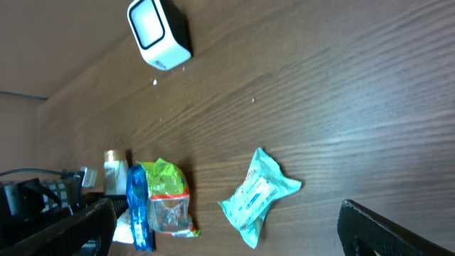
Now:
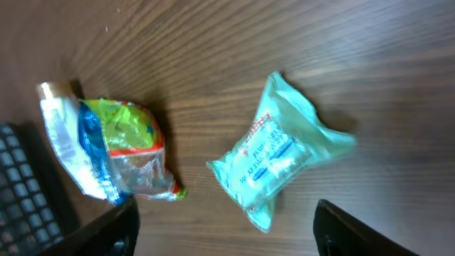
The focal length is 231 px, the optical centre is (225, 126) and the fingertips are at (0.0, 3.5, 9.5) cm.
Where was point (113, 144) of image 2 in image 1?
[155, 191]
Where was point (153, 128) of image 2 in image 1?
[184, 180]
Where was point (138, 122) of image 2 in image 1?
[177, 175]
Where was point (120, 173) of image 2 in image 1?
[156, 212]
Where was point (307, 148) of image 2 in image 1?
[275, 187]
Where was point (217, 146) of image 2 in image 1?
[224, 195]
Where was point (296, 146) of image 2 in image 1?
[270, 186]
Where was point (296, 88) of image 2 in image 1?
[270, 156]
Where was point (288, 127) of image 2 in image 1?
[265, 176]
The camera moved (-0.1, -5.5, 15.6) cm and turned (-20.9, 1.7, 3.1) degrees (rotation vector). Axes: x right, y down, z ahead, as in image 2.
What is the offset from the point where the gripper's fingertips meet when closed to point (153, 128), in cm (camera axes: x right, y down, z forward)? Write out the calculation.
In image 1: (184, 180)
Lens distortion: small
Corrected for the turn = (184, 180) rotated by (20.9, -1.7, -3.1) degrees = (178, 97)
Shift in y = 97 - 128 = -31 px
Pixels from centre = 97 - 126 = -29 px
Depth = (focal length × move down - pixels from centre × move ahead) / shift = (231 × (-5.5) - (-29) × 15.6) / (-31) = (-1270.5 - (-452.4)) / (-31) = -818.1 / (-31) = 26.4 cm
Right of the camera = (x - centre x) × depth / focal length = (153 - 225) × 26.4 / 231 = -8.2 cm
Down from the camera = (y - centre y) × depth / focal length = (128 - 126) × 26.4 / 231 = 0.2 cm
From the fingertips = (right, down, depth) - fingertips = (-8.2, 0.2, 26.4) - (0.0, 3.5, 9.5) = (-8.2, -3.3, 16.9) cm
Is that point where the fingertips would close? no
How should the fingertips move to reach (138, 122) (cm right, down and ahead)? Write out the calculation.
In image 1: (177, 175)
Lens distortion: small
Corrected for the turn = (177, 175) rotated by (20.9, -1.7, -3.1) degrees = (171, 93)
Shift in x = 171 - 138 = 33 px
Pixels from centre = 171 - 225 = -54 px
Depth = (focal length × move right - pixels from centre × move ahead) / shift = (231 × (-0.1) - (-54) × 15.6) / 33 = (-23.1 - (-842.4)) / 33 = 819.3 / 33 = 24.8 cm
Right of the camera = (x - centre x) × depth / focal length = (138 - 225) × 24.8 / 231 = -9.3 cm
Down from the camera = (y - centre y) × depth / focal length = (122 - 126) × 24.8 / 231 = -0.4 cm
From the fingertips = (right, down, depth) - fingertips = (-9.3, -0.4, 24.8) - (0.0, 3.5, 9.5) = (-9.3, -3.9, 15.3) cm
Is that point where the fingertips would close? no
